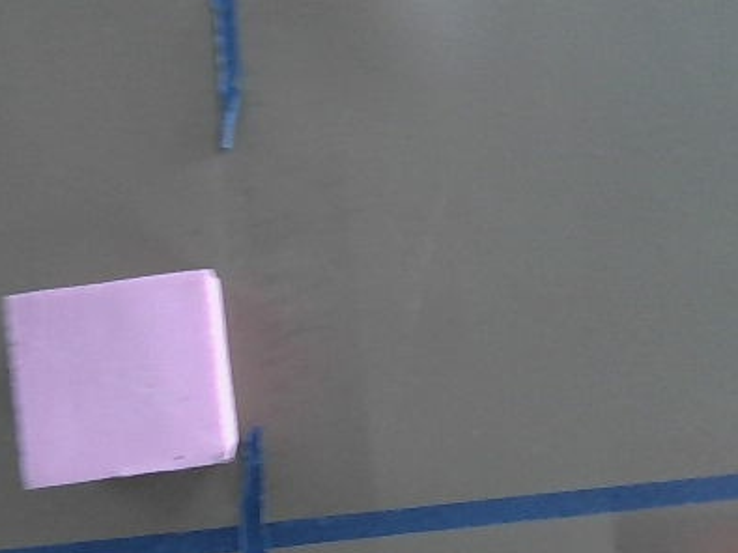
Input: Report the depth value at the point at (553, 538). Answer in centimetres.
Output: Approximately 33.4 cm.
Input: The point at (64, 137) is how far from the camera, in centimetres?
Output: Approximately 32.2 cm.
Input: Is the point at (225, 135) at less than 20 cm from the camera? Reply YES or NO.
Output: NO.
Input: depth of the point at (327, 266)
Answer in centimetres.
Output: Approximately 33.1 cm.
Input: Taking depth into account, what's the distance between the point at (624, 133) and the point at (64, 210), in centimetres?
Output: Approximately 21.7 cm.
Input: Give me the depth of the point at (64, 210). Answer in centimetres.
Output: Approximately 31.9 cm.
